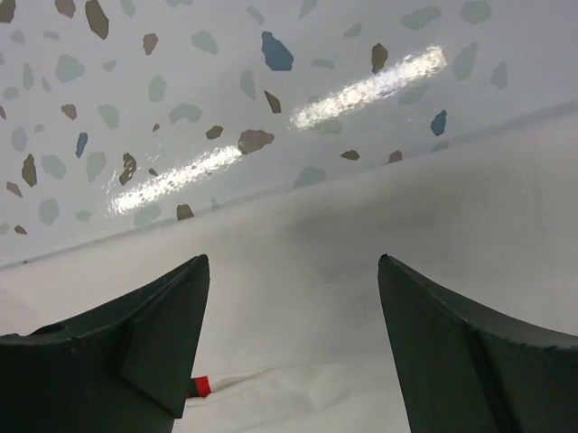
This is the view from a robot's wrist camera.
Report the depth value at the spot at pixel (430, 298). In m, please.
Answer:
0.095 metres
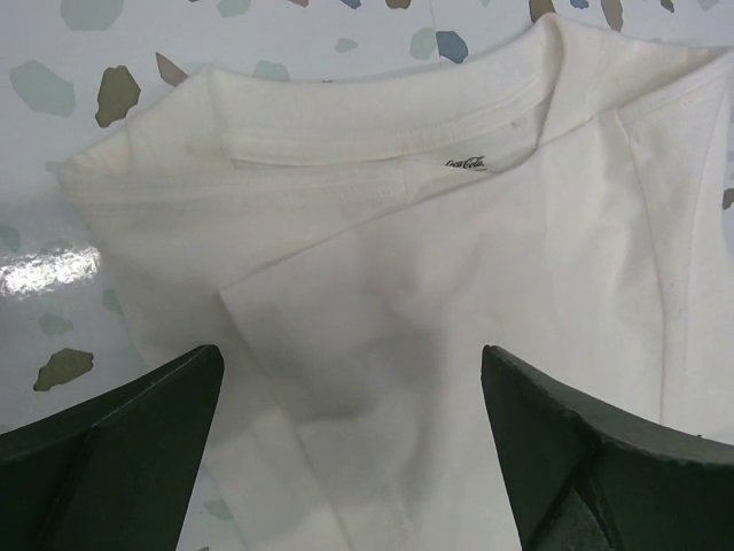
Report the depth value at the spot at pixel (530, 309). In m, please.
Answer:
0.209 metres
